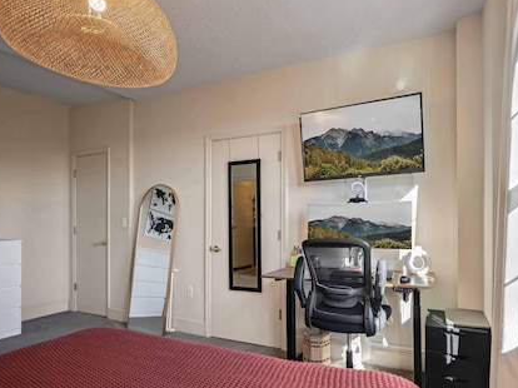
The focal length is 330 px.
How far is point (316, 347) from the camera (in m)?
2.789
